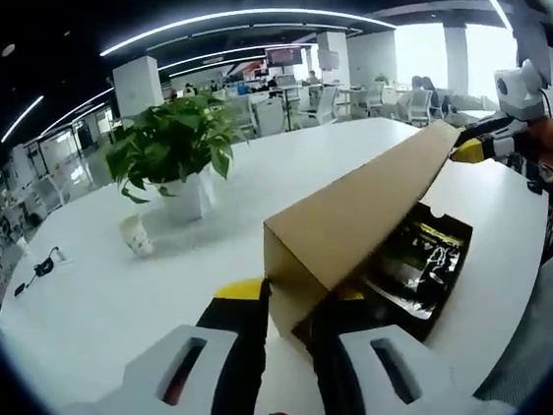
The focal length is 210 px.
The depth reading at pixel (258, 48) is 5.15 meters.
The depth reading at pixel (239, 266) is 0.37 meters.
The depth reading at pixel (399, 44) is 3.58 meters.
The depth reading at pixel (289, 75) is 3.08 meters.
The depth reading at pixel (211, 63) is 5.10 meters.
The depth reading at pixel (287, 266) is 0.09 meters.
